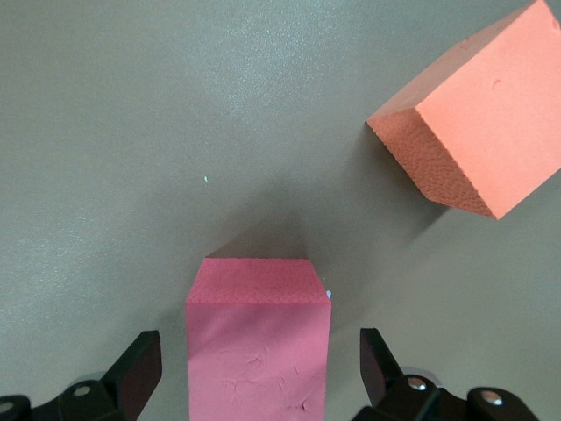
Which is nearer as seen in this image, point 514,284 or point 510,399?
point 510,399

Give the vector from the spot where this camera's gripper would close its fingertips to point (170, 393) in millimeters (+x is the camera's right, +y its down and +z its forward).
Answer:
(-57, 51, 41)

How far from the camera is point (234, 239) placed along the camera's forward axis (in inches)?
7.48

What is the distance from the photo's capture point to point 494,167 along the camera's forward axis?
0.133m

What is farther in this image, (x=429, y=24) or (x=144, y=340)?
(x=429, y=24)

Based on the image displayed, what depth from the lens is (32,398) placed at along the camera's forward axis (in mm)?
197

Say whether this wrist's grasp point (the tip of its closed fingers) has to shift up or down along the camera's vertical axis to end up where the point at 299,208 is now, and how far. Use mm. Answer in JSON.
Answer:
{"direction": "up", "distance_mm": 62}

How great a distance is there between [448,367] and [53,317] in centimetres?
24.2

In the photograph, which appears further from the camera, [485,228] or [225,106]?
[485,228]

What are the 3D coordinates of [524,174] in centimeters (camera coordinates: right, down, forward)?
(9.7, -1.5, 13.5)

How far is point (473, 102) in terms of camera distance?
128 mm

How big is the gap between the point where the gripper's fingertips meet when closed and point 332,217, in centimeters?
7.4

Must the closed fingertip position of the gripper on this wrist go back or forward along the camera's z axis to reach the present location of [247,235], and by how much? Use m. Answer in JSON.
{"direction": "forward", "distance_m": 0.026}

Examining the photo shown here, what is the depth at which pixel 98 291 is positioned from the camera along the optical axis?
0.189 m

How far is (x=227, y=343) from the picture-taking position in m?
0.133

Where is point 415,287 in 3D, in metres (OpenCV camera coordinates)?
(0.081, 0.046, 0.205)

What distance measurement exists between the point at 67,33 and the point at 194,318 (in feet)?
0.491

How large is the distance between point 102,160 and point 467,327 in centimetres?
23.7

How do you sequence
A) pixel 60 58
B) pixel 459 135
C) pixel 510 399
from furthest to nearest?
pixel 60 58 → pixel 459 135 → pixel 510 399

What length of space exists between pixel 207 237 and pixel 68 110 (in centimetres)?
9.5

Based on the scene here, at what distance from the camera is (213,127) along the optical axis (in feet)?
0.583

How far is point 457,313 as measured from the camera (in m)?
0.211

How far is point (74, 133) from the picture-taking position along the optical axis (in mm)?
172

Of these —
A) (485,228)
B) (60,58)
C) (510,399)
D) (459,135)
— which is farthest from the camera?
(485,228)

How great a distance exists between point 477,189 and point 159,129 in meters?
0.151

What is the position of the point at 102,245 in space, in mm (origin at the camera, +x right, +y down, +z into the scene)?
(-99, 18, 184)
